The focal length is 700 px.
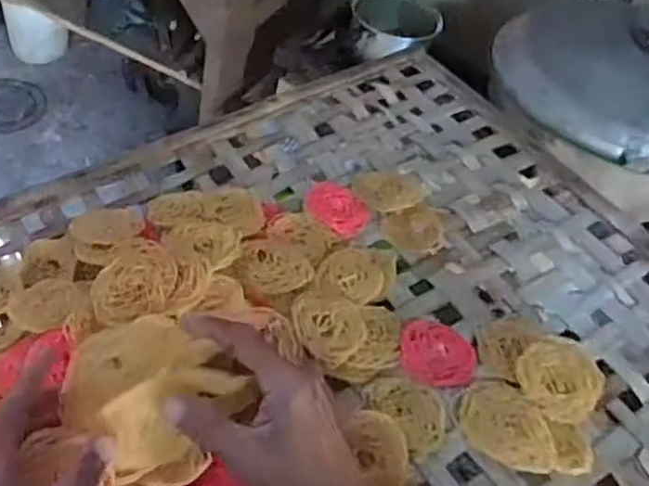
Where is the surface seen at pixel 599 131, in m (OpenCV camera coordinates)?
(0.396, -0.175, 1.098)

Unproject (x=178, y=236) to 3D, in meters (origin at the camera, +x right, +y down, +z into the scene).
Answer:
(-0.147, -0.008, 0.680)

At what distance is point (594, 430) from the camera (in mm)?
677

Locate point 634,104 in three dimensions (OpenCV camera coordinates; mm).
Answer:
(448, -215, 1101)

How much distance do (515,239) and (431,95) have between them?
238mm

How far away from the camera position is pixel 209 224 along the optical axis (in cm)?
70.7

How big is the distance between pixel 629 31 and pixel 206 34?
2.534 ft

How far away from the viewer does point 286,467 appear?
0.422 metres

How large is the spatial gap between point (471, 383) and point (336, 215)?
8.31 inches

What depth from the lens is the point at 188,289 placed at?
2.097 feet

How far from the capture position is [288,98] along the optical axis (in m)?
0.869

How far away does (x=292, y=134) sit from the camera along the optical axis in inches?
32.79

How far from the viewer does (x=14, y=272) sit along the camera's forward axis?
0.646 m

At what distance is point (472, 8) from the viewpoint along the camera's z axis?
161.8 centimetres

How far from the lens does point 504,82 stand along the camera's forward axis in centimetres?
116.9

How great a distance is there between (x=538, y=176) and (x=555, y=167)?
28 millimetres
